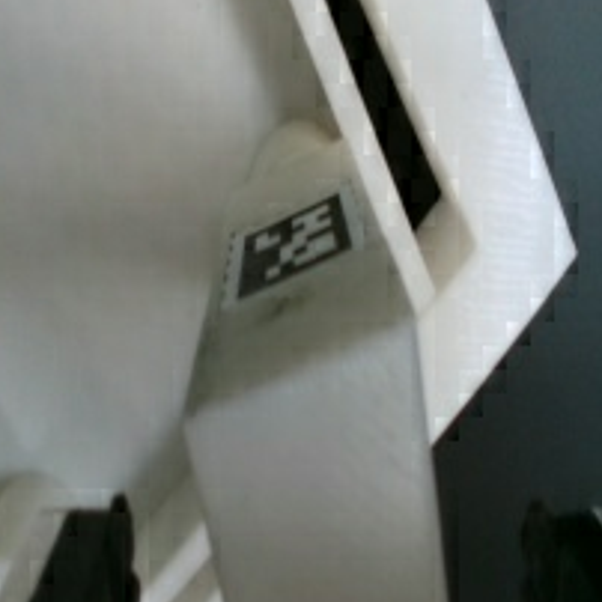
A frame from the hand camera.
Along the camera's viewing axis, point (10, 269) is 5.6 inches out.
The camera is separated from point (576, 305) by 6.2 inches.
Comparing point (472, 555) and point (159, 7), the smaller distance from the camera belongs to point (159, 7).
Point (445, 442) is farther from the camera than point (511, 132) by 2.0 inches.
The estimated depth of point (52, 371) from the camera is 5.9 inches.
